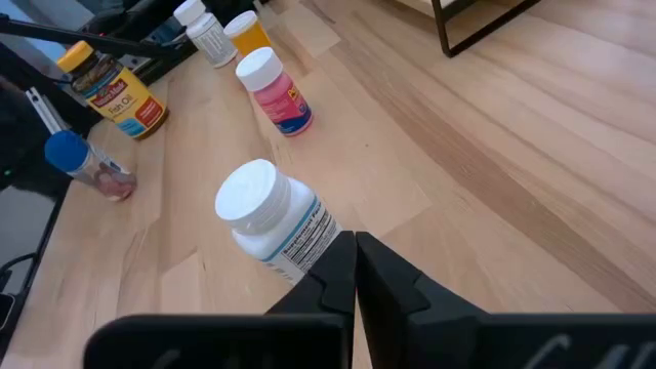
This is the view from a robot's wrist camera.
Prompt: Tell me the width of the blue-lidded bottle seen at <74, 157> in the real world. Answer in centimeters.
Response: About 4.0 cm

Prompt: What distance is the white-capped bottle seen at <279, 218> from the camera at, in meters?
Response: About 0.174 m

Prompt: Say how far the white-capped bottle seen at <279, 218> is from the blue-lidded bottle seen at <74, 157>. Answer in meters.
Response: About 0.321 m

